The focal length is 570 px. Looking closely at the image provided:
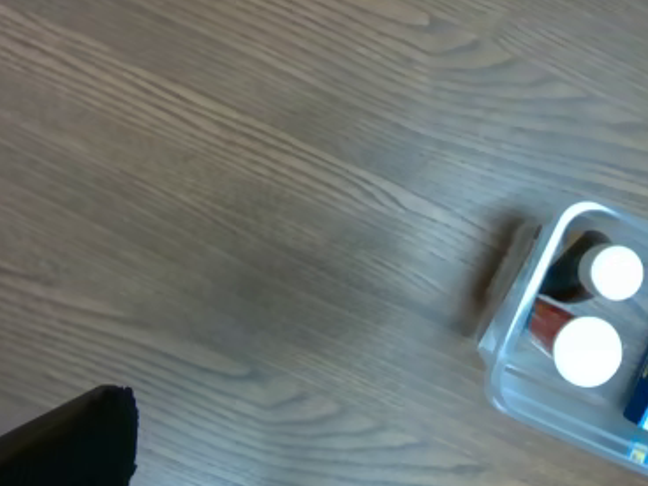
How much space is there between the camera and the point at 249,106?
411 mm

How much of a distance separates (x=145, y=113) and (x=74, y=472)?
0.361 meters

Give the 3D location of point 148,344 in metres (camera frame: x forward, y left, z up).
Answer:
(0.423, 0.119, -0.070)

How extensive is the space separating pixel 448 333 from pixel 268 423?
14.2 centimetres

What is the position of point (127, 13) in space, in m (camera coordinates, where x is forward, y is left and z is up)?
(0.413, 0.135, 0.160)

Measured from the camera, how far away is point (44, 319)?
0.426 meters

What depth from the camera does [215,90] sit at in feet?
1.351

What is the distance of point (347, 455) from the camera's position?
418mm

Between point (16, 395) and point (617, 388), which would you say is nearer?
point (617, 388)

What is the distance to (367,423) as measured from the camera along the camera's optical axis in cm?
41.7

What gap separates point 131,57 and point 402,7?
0.193 meters

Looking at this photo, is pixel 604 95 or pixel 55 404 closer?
pixel 604 95

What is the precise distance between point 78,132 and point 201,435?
0.746 ft

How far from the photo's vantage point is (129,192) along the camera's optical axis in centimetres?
41.9

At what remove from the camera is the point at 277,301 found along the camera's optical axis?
41.6 cm

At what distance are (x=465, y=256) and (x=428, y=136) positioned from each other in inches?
3.57

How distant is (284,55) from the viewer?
1.338 ft

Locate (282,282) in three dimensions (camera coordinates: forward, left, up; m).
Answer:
(0.415, 0.027, -0.028)

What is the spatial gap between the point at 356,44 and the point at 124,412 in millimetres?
352

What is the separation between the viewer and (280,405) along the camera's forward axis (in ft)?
1.376

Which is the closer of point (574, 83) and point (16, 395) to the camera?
point (574, 83)
